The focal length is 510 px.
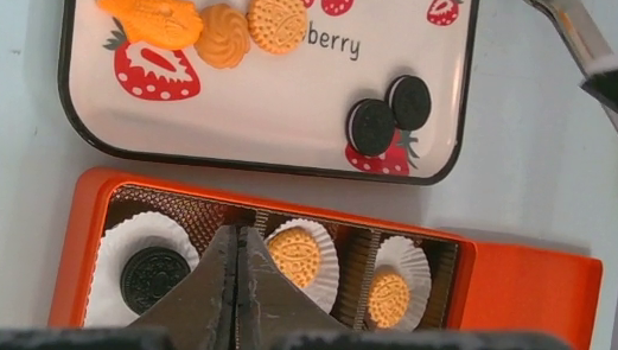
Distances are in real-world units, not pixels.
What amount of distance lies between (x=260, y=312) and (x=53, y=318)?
0.817ft

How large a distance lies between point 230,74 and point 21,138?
141mm

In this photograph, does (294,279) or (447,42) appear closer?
(294,279)

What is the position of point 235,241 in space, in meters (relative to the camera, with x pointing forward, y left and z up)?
(0.127, 0.019, -0.017)

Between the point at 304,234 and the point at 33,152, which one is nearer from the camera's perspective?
the point at 33,152

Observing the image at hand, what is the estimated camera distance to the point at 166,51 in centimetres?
31.6

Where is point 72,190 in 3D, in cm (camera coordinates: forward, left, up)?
(29.1, 14.2, -0.9)

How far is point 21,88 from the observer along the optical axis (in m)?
0.269

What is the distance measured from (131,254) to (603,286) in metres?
0.651

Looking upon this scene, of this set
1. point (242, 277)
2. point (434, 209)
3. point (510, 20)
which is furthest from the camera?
point (510, 20)

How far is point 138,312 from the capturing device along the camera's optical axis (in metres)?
0.307

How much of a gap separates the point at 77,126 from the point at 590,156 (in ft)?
1.998

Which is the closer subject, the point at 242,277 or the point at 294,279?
the point at 242,277

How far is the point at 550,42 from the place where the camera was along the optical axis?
58.7cm

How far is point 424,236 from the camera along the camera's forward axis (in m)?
0.421

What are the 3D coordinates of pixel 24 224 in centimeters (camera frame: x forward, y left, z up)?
(27.6, 16.5, -2.9)

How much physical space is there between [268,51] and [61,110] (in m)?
0.149

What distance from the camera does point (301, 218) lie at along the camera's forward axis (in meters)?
0.383

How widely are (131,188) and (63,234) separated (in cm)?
4.9

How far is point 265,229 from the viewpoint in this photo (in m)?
0.330

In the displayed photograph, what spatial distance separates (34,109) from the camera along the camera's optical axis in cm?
27.4

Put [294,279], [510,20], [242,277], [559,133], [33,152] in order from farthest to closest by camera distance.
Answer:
[559,133]
[510,20]
[294,279]
[33,152]
[242,277]

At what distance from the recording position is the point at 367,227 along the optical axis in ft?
1.251
